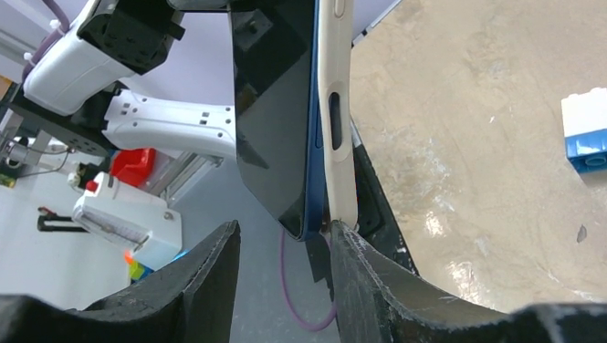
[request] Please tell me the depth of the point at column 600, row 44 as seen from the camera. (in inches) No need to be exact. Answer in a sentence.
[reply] From the lens, the point at column 600, row 44 is about 15 in away.
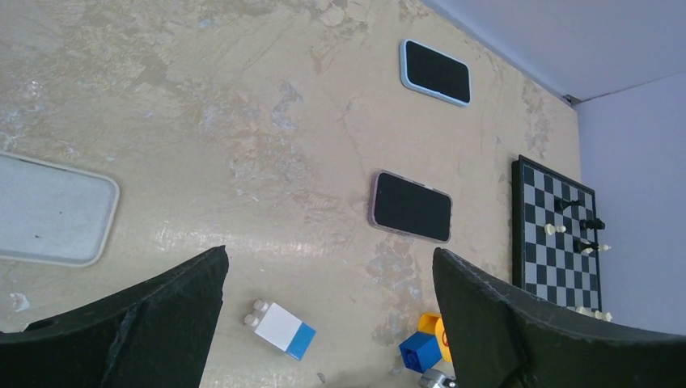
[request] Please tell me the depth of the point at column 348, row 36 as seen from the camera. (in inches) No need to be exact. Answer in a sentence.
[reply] From the lens, the point at column 348, row 36 is about 18 in away.
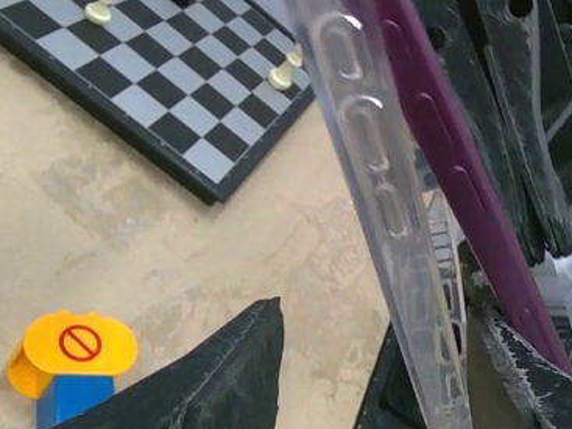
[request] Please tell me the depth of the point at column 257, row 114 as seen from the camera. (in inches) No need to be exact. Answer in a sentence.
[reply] From the lens, the point at column 257, row 114 is about 26 in away.
